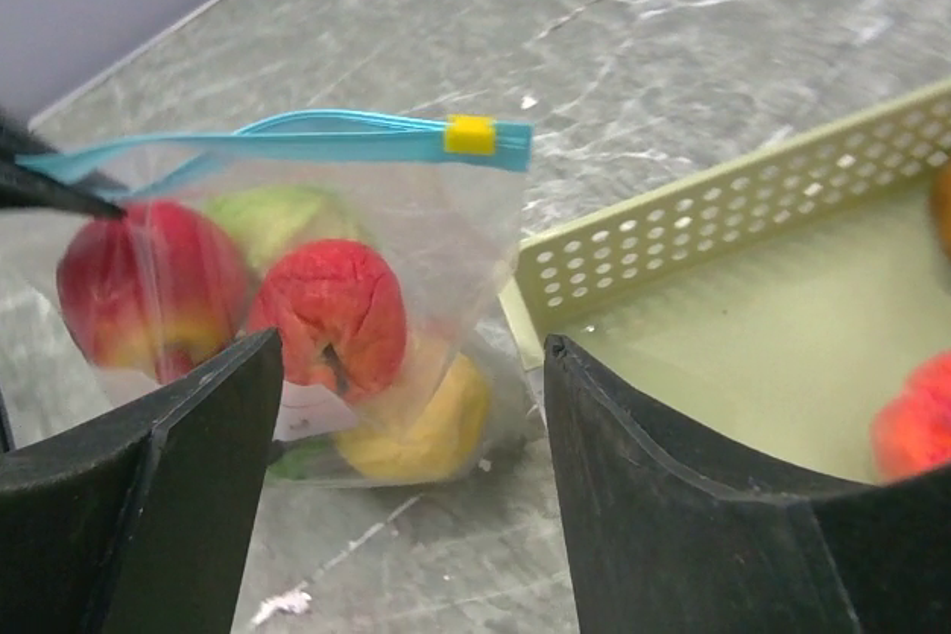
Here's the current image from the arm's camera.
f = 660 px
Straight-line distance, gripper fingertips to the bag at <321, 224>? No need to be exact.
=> 11cm
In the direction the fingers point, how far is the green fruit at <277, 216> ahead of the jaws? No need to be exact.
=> 9cm
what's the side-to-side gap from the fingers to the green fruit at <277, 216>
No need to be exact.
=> left by 5cm
